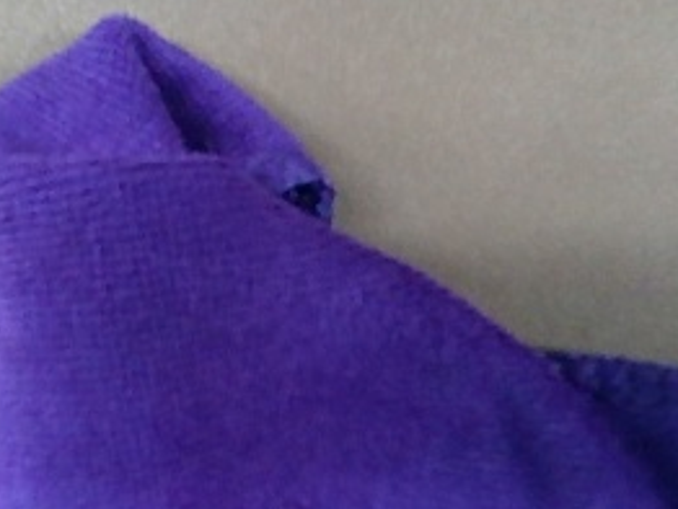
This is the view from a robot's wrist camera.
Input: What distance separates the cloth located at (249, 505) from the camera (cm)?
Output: About 11.8 cm.
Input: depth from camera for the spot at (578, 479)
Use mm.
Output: The depth is 128 mm.
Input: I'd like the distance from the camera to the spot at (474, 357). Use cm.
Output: The camera is 12.8 cm from the spot at (474, 357).
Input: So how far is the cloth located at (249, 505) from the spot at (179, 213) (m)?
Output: It comes to 0.036 m.
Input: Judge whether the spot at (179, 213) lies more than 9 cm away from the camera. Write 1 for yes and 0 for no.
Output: 1
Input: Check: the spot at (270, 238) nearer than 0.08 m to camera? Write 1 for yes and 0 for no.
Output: 0
